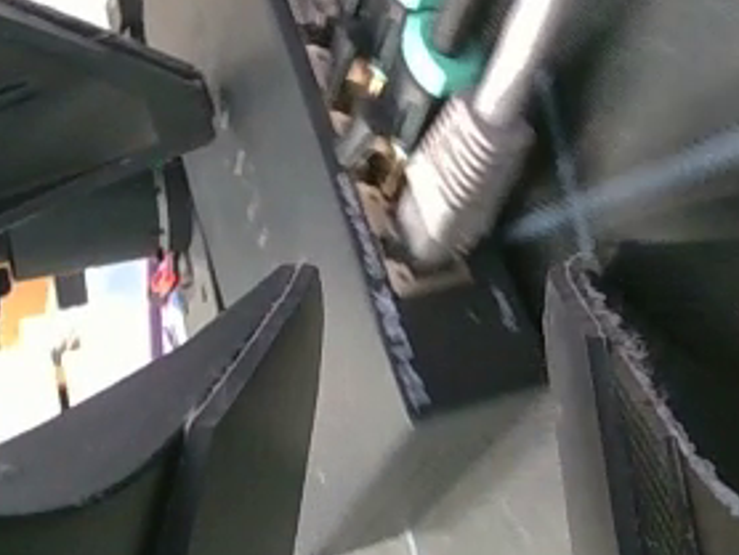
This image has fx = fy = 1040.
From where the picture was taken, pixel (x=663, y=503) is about 7.8 centimetres away.
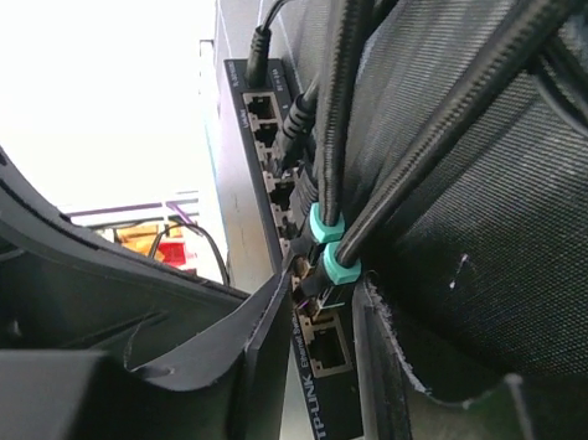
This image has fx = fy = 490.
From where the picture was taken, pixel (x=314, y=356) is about 14.7 centimetres away.
